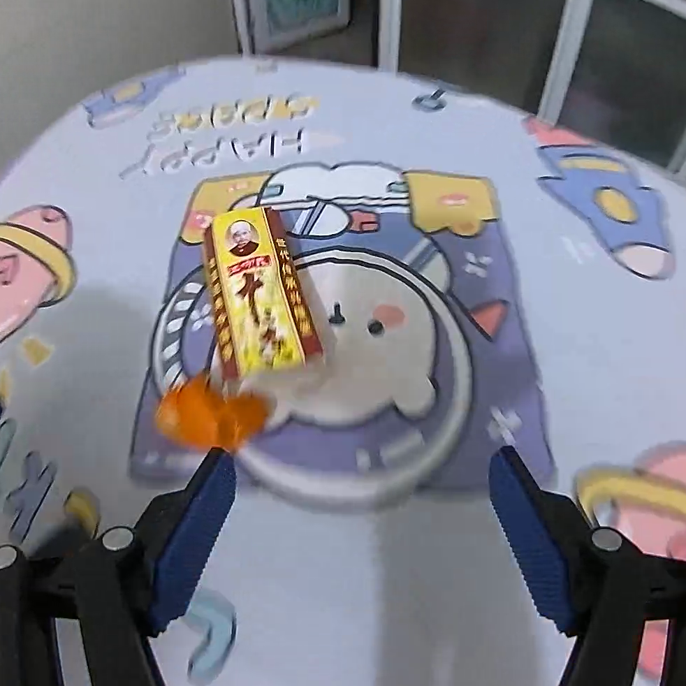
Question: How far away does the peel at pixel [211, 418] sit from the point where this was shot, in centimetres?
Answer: Roughly 21.1cm.

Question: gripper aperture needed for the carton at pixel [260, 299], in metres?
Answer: About 0.054m across.

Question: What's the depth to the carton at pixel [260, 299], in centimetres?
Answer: Around 23.7cm.

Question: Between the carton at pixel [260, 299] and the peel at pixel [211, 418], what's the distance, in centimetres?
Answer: Roughly 7.2cm.

